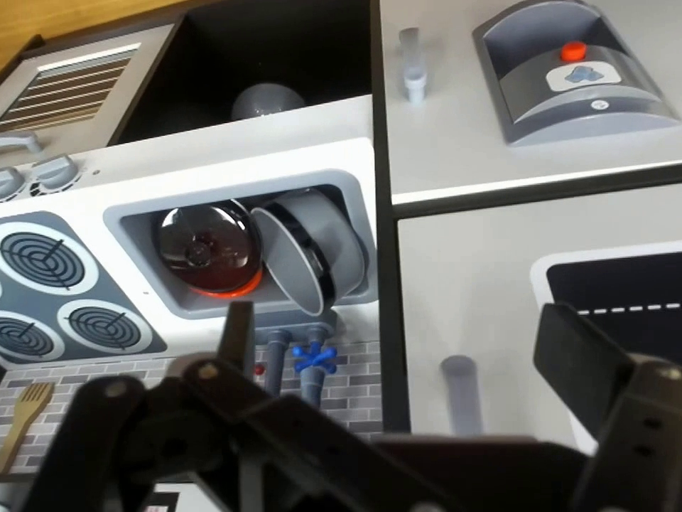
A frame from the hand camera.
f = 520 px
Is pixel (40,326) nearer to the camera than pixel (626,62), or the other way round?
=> pixel (626,62)
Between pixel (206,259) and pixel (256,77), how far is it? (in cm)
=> approx. 45 cm
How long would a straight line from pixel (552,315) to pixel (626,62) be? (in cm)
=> approx. 34 cm
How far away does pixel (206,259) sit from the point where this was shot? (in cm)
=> approx. 53 cm
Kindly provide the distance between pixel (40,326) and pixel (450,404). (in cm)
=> approx. 59 cm
